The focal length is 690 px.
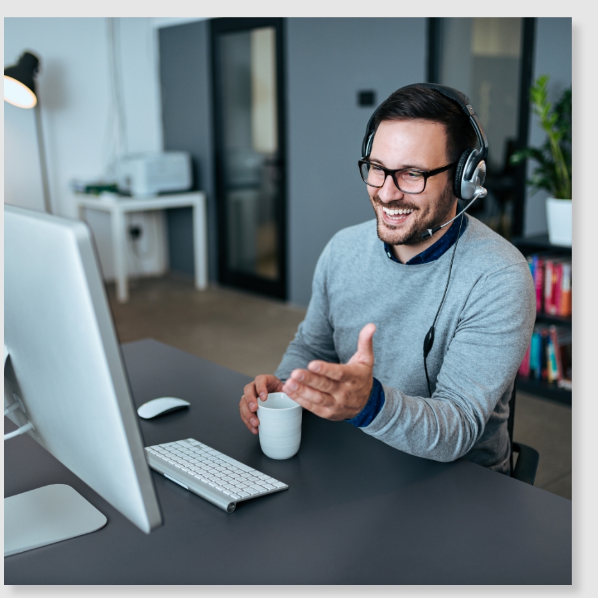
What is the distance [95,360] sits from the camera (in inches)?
24.4

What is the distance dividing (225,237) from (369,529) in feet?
15.1

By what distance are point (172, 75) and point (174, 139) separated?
49cm

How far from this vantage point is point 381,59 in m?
3.88

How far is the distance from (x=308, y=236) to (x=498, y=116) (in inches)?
58.5

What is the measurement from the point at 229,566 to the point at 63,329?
13.6 inches

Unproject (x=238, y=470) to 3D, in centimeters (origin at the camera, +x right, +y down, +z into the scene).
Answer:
(-9, 25, 99)

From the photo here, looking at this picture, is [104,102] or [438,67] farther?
[104,102]

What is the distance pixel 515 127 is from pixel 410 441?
291 centimetres

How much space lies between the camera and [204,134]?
5.28 meters

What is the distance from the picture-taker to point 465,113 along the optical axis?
48.8 inches

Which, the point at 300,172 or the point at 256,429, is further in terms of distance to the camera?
the point at 300,172

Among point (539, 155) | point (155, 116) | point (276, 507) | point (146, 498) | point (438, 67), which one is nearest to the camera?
point (146, 498)

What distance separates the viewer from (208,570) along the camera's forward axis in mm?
787

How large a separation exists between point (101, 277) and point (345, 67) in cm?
375

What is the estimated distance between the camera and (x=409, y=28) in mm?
3713

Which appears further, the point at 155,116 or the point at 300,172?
the point at 155,116

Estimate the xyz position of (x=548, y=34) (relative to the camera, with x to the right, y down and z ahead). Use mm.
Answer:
(1138, -1209, 3164)

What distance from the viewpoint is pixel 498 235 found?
1324mm

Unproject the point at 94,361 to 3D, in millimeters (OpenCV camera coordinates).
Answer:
(-186, 57, 623)

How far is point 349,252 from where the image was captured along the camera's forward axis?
4.79 feet

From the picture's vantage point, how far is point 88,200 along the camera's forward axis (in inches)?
197

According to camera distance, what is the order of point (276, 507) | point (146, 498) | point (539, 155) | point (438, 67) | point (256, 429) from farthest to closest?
point (438, 67), point (539, 155), point (256, 429), point (276, 507), point (146, 498)
